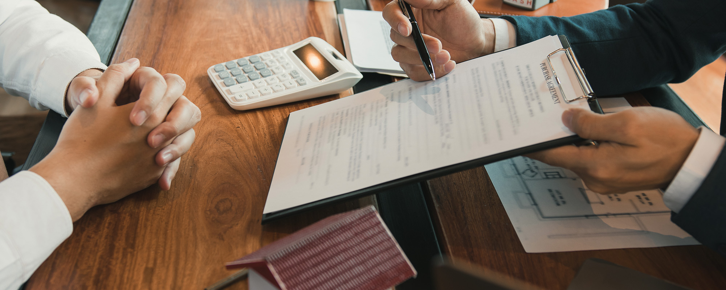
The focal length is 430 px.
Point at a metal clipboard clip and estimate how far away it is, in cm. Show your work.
Location: (577, 74)
Opposite edges: (557, 50), (587, 98)
Span in the image = √((587 - 557)² + (98 - 50)²) = 57 px
Physical span ≈ 5.2 cm
Depth = focal length · physical span / span in the image = 430 · 5.2 / 57 = 39.2 cm
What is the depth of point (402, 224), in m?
0.440
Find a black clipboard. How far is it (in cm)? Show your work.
Location: (468, 163)
Opposite edges: (262, 221), (593, 93)
Span in the image = √((593 - 262)² + (221 - 93)²) = 355 px
Physical span ≈ 30.3 cm
Depth = focal length · physical span / span in the image = 430 · 30.3 / 355 = 36.7 cm
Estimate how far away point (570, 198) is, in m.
0.436
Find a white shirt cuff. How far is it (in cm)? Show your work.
Location: (62, 76)
Opposite edges: (43, 103), (84, 51)
Span in the image = √((84 - 43)² + (103 - 51)²) = 66 px
Physical span ≈ 7.7 cm
Depth = focal length · physical span / span in the image = 430 · 7.7 / 66 = 50.2 cm
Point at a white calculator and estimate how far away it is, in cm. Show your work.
Location: (284, 74)
Opposite edges: (214, 85), (355, 67)
Span in the image = √((355 - 214)² + (85 - 67)²) = 142 px
Physical span ≈ 18.0 cm
Depth = focal length · physical span / span in the image = 430 · 18.0 / 142 = 54.5 cm
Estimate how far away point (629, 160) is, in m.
0.368
